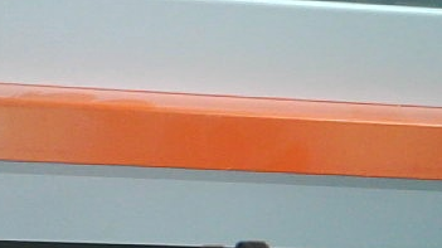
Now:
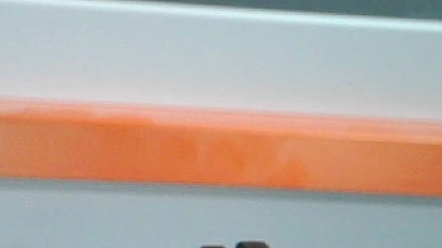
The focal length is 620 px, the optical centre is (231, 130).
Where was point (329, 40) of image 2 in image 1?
[332, 24]
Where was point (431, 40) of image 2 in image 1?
[435, 24]
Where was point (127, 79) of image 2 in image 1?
[129, 64]
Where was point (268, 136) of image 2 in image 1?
[271, 120]
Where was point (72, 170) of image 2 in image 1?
[73, 154]
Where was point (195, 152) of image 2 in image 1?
[197, 137]
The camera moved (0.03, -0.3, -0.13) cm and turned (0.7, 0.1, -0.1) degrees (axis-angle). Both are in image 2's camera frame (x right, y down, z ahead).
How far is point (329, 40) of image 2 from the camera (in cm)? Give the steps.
Same point in image 1: (332, 24)
Lens distortion: small
Without the rotation = (332, 24) rotated by (-0.7, -0.1, 0.1) degrees = (331, 32)
Parallax in y = 32 - 40 = -8 px, too small to triangulate
Depth by eye ≈ 22.8 cm
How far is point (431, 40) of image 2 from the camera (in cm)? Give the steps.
Same point in image 1: (435, 24)
Lens distortion: small
Without the rotation = (435, 24) rotated by (-0.7, -0.1, 0.1) degrees = (434, 32)
Parallax in y = 32 - 40 = -8 px, too small to triangulate
Depth by eye ≈ 23.1 cm
